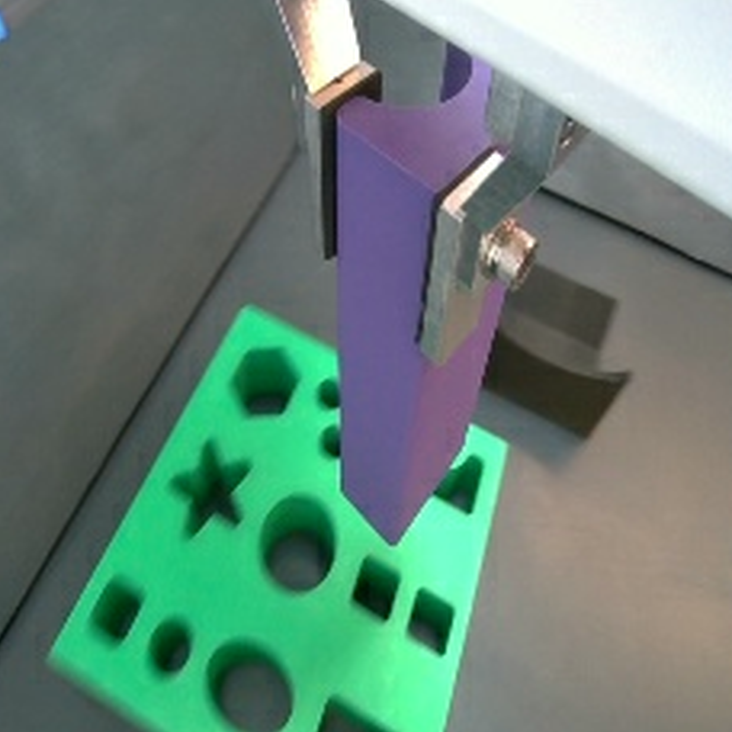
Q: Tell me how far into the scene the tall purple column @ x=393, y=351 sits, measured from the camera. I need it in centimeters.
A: About 16.2 centimeters from the camera.
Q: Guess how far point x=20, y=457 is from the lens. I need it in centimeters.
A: Roughly 35.0 centimeters from the viewpoint.
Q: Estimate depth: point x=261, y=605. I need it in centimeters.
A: It's about 31.8 centimeters away.
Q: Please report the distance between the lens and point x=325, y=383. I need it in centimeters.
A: It's roughly 40.0 centimeters from the lens.
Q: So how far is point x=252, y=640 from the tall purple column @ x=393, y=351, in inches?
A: Roughly 8.4 inches.
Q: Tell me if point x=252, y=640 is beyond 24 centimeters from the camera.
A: yes
